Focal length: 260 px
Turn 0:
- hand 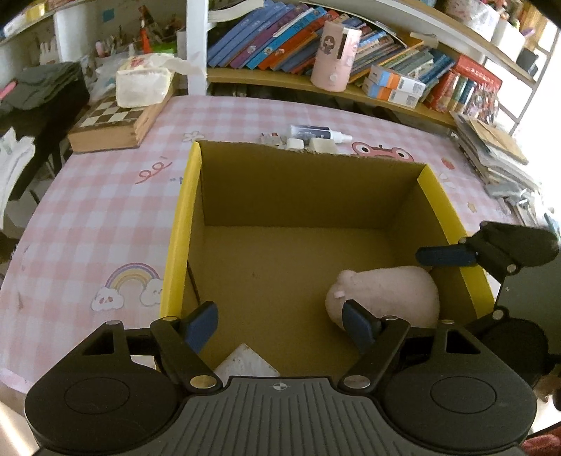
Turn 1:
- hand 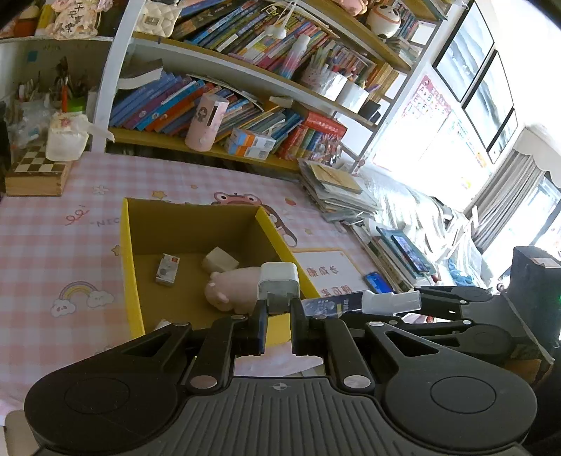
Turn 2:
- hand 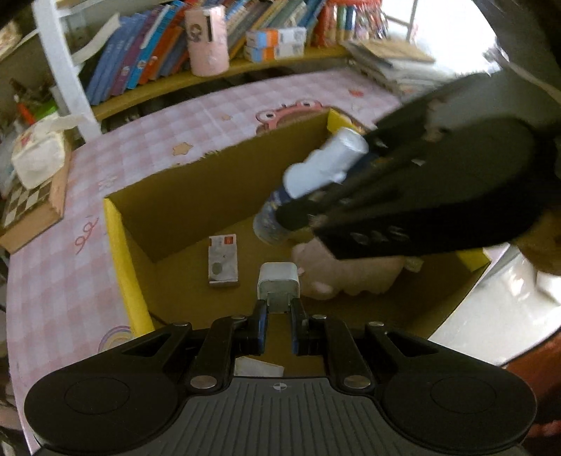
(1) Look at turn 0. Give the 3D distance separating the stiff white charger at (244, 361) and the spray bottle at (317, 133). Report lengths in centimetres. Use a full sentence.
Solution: The actual distance between the stiff white charger at (244, 361) and the spray bottle at (317, 133) is close to 36.5 cm.
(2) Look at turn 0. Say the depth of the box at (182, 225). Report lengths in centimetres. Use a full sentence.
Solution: In camera coordinates, the box at (182, 225) has a depth of 16.3 cm.
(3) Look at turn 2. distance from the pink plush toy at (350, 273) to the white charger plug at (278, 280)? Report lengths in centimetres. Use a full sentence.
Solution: The distance of the pink plush toy at (350, 273) from the white charger plug at (278, 280) is about 9.9 cm.
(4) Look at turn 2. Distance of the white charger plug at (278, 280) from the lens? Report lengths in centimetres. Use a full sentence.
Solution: The z-distance from the camera to the white charger plug at (278, 280) is 13.8 cm.
